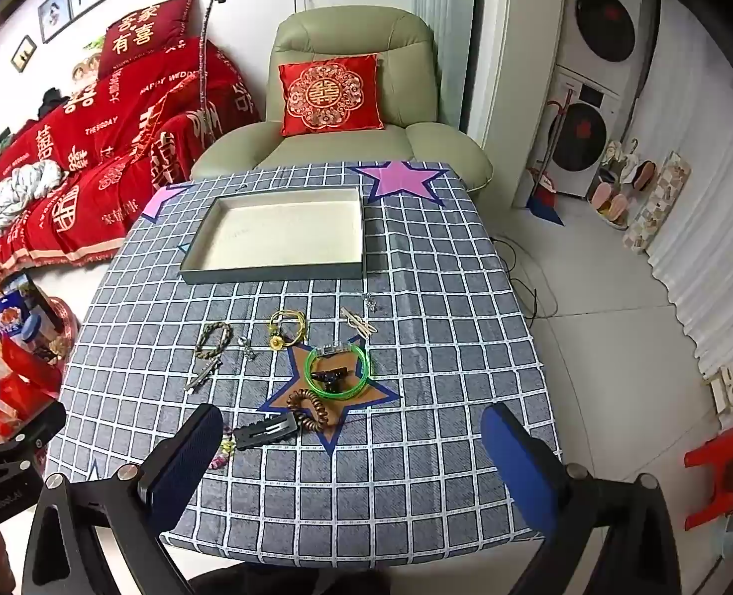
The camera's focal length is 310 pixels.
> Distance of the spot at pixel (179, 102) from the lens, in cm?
88.8 centimetres.
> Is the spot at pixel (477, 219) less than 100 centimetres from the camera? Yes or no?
Yes.
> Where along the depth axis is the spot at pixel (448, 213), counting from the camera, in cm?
56.6 centimetres.
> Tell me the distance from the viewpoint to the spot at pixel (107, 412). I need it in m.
0.295 metres.
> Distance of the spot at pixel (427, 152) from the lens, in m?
0.881 metres.
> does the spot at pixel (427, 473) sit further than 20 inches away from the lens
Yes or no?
No.
